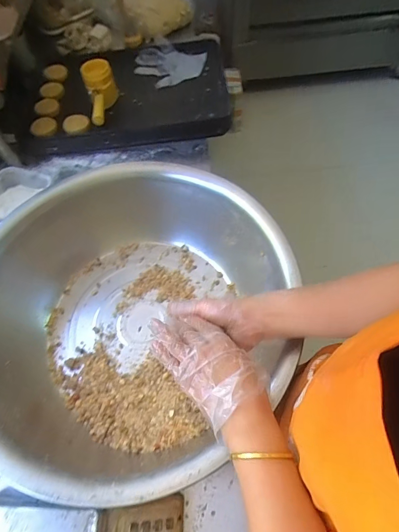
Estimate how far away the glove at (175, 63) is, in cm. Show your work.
Endpoints: (134, 72), (207, 57)
Real size: about 23.5 cm
Apparent size = sqrt((207 - 134)^2 + (72 - 57)^2) = 75 px
Focal length: about 330 px
Depth = focal length * real size / apparent size = 330 * 23.5 / 75 = 103.4 cm
